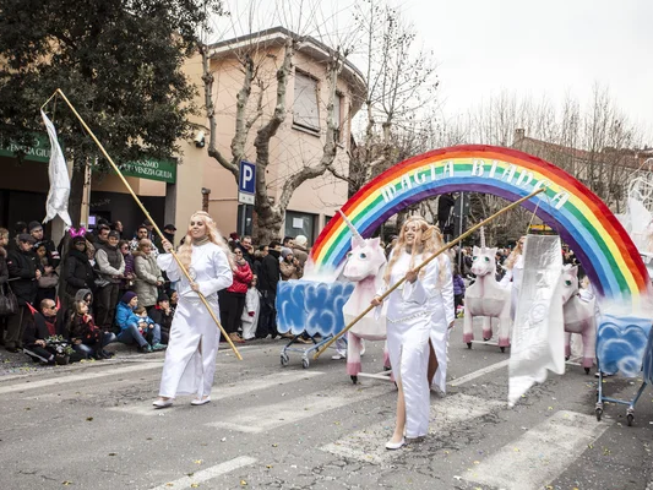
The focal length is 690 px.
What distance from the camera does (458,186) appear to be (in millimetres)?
9271

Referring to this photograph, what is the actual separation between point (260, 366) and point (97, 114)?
4627mm

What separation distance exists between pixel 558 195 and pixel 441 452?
13.4ft

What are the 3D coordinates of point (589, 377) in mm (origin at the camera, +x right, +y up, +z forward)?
(3835, -1936, 10084)

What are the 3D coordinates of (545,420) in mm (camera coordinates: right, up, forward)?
(2266, -1817, 7152)

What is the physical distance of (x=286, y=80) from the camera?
15225 millimetres

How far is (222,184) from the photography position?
76.3 feet

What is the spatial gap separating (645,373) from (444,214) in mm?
11803

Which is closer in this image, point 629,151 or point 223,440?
point 223,440

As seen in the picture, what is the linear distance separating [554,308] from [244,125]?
11.9 meters

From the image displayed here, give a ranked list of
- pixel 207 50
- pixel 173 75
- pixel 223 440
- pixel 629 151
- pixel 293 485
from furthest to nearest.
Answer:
pixel 629 151, pixel 207 50, pixel 173 75, pixel 223 440, pixel 293 485

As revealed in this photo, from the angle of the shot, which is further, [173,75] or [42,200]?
[42,200]

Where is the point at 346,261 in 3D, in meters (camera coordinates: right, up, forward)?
(0.28, -0.24, 9.86)

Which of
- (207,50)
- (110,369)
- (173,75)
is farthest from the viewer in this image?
(207,50)

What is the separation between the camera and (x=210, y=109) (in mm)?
15174

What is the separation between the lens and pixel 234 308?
1228cm

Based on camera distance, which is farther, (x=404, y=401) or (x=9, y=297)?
(x=9, y=297)

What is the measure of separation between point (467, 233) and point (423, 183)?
3.78 meters

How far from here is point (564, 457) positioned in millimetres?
5852

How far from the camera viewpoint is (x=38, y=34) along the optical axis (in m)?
10.8

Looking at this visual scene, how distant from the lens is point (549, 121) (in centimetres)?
3027

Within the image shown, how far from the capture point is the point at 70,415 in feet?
20.9

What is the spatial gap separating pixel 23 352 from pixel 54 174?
270 cm
